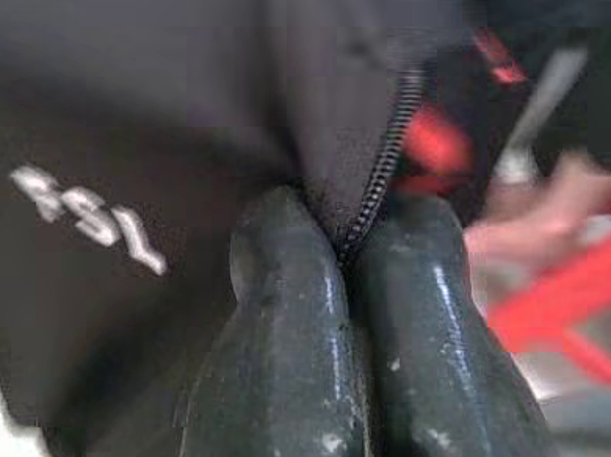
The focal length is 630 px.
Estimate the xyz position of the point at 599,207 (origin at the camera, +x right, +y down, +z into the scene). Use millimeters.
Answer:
(412, -30, 890)

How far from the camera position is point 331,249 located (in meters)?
0.08

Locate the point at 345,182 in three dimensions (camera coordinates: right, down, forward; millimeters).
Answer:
(5, -6, 84)

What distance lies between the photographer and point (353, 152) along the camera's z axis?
0.08 m

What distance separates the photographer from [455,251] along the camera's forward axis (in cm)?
7.9

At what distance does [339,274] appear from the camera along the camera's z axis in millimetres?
73

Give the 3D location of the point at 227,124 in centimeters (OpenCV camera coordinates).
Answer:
(-1.4, -1.8, 11.1)

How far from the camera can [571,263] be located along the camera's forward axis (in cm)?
89.5

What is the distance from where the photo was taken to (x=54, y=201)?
18.9cm

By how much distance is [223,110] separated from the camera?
0.365ft

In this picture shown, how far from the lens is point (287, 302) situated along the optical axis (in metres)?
0.07

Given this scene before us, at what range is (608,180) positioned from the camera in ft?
2.85
